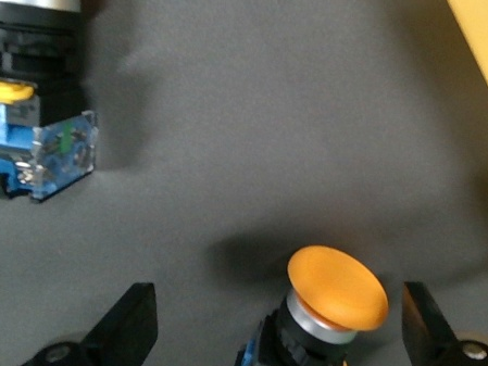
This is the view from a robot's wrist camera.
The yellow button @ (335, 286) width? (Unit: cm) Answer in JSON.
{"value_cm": 3.7}
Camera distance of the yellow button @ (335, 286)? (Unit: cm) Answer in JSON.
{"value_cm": 14.4}
